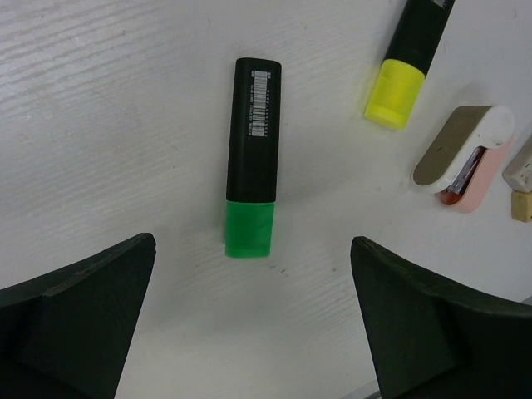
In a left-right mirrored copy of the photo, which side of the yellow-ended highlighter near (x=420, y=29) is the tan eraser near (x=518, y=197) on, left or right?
left
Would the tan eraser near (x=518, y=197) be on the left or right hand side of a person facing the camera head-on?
left
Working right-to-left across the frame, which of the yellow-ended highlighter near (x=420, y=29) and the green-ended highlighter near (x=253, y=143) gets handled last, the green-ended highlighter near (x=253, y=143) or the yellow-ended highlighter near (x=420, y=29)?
the green-ended highlighter
